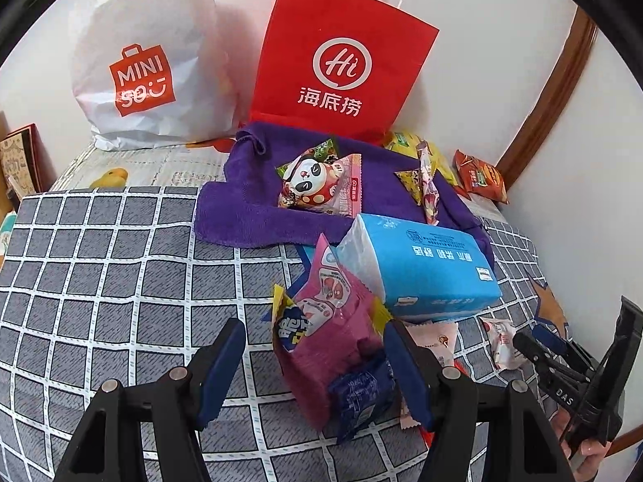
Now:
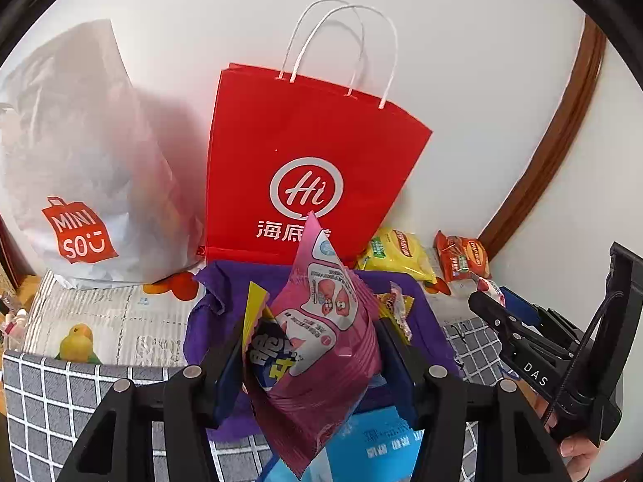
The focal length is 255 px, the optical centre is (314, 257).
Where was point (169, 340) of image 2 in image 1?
[207, 175]
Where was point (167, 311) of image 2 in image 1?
[208, 157]
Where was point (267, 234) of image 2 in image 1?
[307, 100]
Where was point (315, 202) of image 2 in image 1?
[349, 74]
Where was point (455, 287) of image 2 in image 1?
[475, 198]
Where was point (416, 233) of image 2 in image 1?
[435, 143]
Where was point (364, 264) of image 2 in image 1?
[390, 147]
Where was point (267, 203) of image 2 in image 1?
[310, 71]
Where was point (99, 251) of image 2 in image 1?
[158, 96]
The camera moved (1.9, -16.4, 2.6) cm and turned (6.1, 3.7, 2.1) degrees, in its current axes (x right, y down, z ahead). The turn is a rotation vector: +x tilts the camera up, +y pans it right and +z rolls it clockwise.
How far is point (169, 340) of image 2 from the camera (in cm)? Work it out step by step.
Match in image 1: (207, 175)
Lens distortion: too large to triangulate
Estimated depth ≈ 25.5 cm
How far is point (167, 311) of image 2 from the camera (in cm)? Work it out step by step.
Match in image 1: (208, 157)
Lens distortion: too large to triangulate
Estimated depth ≈ 28.0 cm
